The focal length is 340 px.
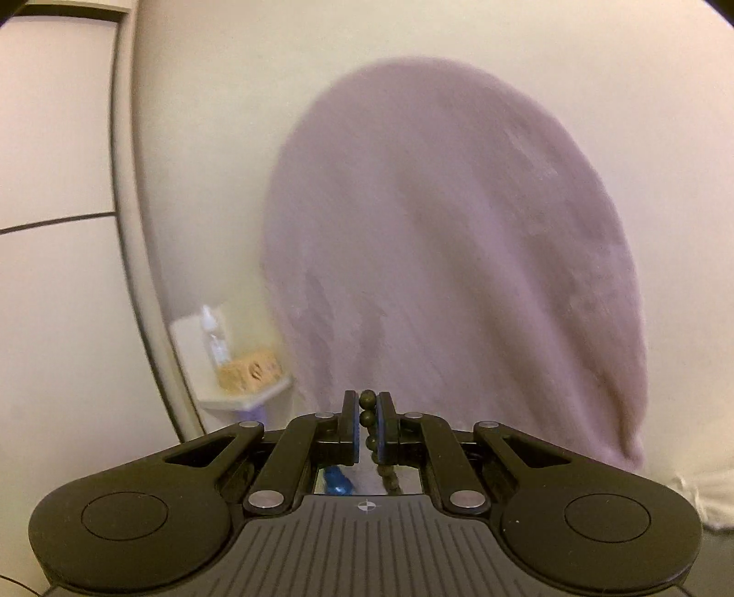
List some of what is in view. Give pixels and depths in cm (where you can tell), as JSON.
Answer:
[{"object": "dark bead string", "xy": [368, 418]}, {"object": "mauve towel", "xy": [459, 257], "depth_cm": 32.2}]

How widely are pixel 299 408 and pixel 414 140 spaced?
1.291ft

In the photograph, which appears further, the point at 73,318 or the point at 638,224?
the point at 73,318

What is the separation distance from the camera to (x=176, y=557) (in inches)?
1.47

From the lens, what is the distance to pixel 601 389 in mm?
276

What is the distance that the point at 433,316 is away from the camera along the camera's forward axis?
1.148ft

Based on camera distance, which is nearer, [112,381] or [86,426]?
[86,426]

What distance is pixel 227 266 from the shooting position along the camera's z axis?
0.534 m

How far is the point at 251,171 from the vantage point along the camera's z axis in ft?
1.584

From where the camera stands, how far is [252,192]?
48.7cm

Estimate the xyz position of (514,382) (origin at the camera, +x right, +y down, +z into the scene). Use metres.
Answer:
(0.152, 0.066, 0.322)

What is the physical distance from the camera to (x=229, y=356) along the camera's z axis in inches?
20.05

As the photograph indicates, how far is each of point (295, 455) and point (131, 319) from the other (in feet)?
2.295

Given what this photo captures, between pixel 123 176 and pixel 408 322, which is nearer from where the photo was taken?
pixel 408 322

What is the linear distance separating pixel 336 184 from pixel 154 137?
561 millimetres

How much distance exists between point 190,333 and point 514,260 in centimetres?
45.7

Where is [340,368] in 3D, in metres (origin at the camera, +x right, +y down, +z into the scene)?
(-0.028, 0.063, 0.425)

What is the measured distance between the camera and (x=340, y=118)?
360 mm
